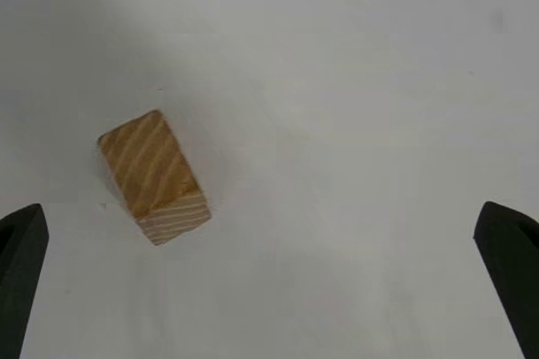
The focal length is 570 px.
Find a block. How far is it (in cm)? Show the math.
Pixel: (154, 178)
Endpoints: (127, 123), (181, 233)
Apparent size = sqrt((181 - 127)^2 + (233 - 123)^2) = 123 px
True size: about 4.6 cm
Depth = focal length * true size / apparent size = 570 * 4.6 / 123 = 21.3 cm
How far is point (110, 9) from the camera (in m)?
0.188
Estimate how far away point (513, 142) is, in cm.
24.9
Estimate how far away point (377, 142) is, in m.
0.233
